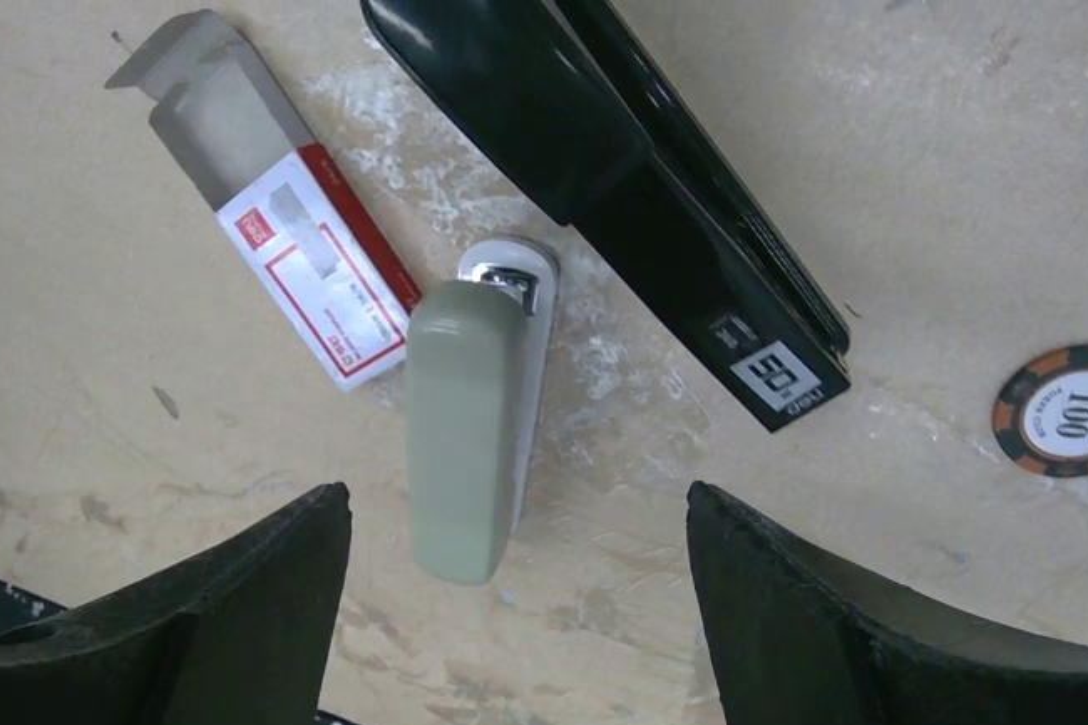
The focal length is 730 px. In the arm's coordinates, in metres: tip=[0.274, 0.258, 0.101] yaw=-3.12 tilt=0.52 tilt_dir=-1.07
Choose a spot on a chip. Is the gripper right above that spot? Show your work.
Chip: pixel (1082, 406)
Going straight down, the gripper lands at: (587, 394)
Error right in the image ~ 0.136 m
Error up in the image ~ 0.010 m
Image right, in the arm's axes = (cos(yaw), sin(yaw)) = (cos(-3.12), sin(-3.12)) = (-1.000, -0.022)
Image up, in the arm's axes = (-sin(yaw), cos(yaw)) = (0.022, -1.000)
Move = error right * image right + error up * image up = 0.136 * (-1.000, -0.022) + 0.010 * (0.022, -1.000) = (-0.136, -0.013) m
New position = tip + move = (0.274, 0.258) + (-0.136, -0.013) = (0.138, 0.245) m
Length of the move = sqrt((-0.136)**2 + (-0.013)**2) = 0.137 m
Lined up (within 0.02 m)? 0.137 >= 0.02, so no
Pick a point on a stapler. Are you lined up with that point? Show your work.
Stapler: pixel (534, 67)
Going straight down, the gripper lands at: (587, 394)
Error right in the image ~ -0.001 m
Error up in the image ~ 0.089 m
Image right, in the arm's axes = (cos(yaw), sin(yaw)) = (cos(-3.12), sin(-3.12)) = (-1.000, -0.022)
Image up, in the arm's axes = (-sin(yaw), cos(yaw)) = (0.022, -1.000)
Move = error right * image right + error up * image up = -0.001 * (-1.000, -0.022) + 0.089 * (0.022, -1.000) = (0.003, -0.089) m
New position = tip + move = (0.274, 0.258) + (0.003, -0.089) = (0.277, 0.169) m
Length of the move = sqrt(0.003**2 + (-0.089)**2) = 0.089 m
Lined up (within 0.02 m)? 0.089 >= 0.02, so no
